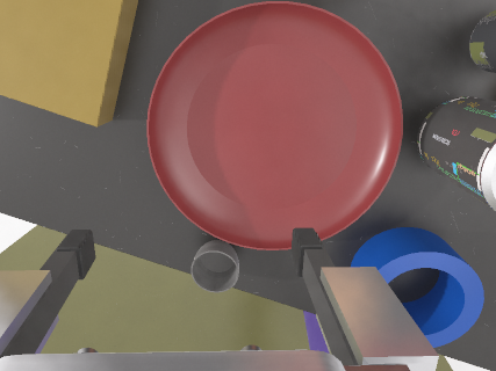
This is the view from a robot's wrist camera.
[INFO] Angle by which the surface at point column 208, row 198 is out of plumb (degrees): 65 deg
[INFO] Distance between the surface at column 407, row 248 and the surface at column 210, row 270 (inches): 7.8 inches
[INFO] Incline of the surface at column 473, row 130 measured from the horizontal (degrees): 90 deg
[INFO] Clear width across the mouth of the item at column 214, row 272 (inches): 1.8 inches
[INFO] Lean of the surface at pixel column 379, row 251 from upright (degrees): 0 deg
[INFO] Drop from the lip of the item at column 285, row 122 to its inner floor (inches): 1.1 inches
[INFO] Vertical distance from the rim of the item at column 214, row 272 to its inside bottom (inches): 1.1 inches
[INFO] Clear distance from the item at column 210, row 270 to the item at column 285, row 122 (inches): 0.3 inches
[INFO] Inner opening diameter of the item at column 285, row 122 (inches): 8.8 inches
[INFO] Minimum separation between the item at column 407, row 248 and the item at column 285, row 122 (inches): 1.7 inches
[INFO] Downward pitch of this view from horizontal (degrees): 69 deg
